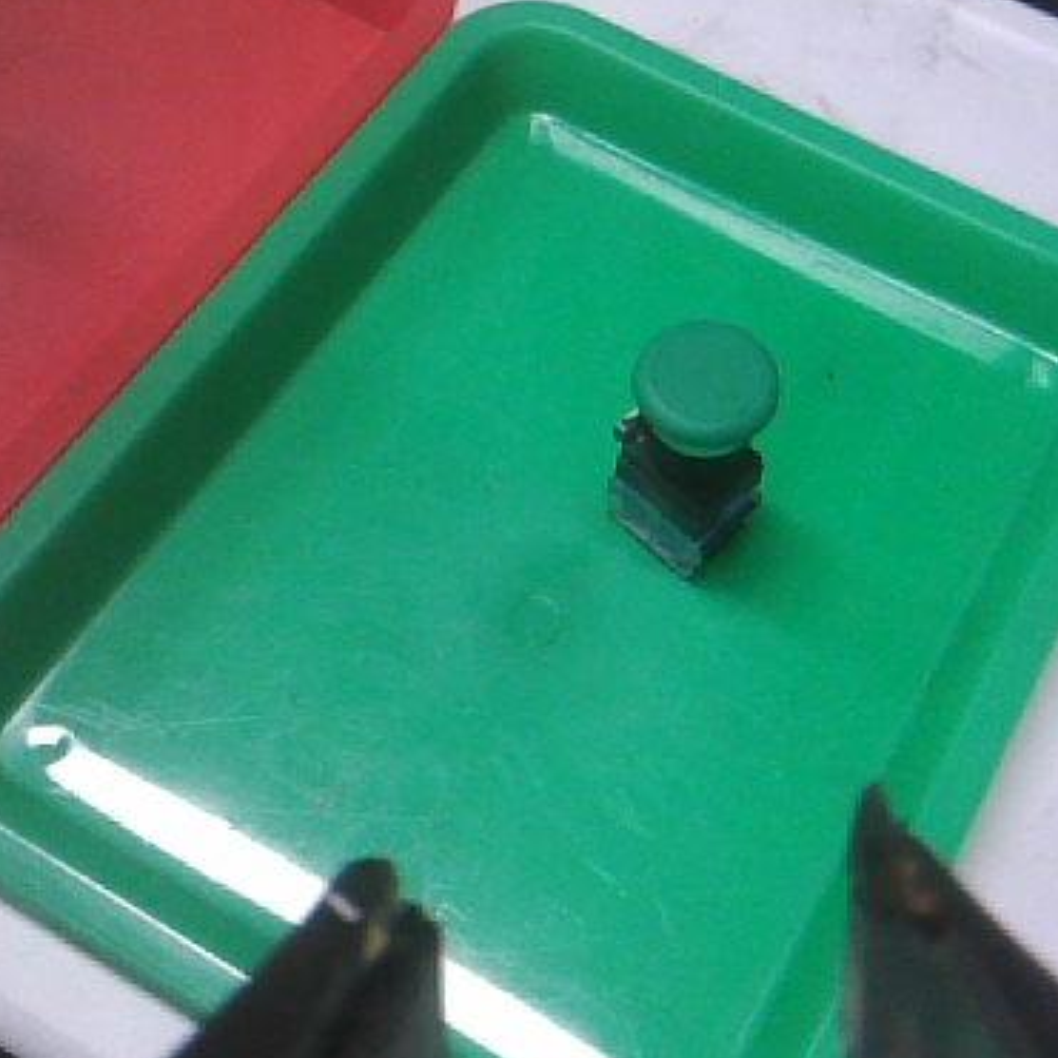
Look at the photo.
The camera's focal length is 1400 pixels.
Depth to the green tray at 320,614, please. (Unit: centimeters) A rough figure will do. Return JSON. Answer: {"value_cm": 40}
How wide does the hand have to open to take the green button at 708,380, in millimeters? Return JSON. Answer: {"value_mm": 36}
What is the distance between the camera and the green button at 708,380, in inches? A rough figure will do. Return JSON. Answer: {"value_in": 14}
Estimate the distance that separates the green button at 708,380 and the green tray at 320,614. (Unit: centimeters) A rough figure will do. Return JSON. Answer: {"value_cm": 13}
